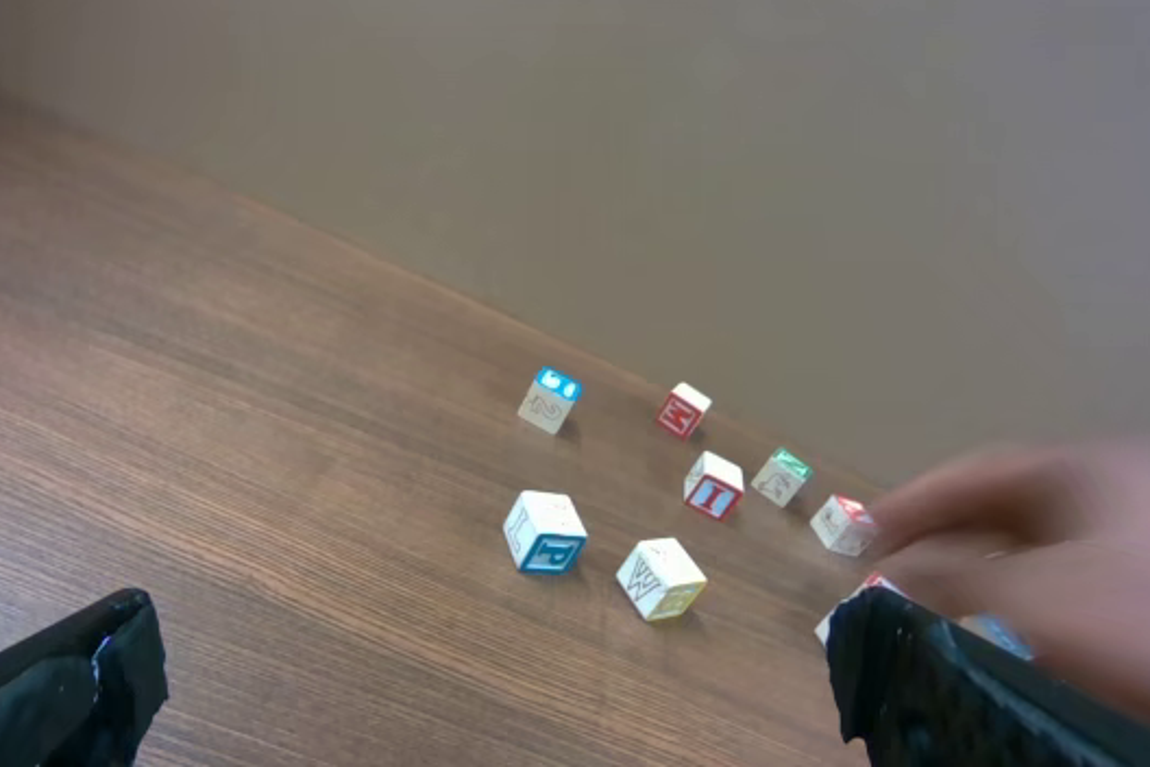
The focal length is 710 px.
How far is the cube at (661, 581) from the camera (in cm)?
39.3
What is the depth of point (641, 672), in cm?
34.3
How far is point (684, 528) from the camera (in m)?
0.463
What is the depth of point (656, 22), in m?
0.511
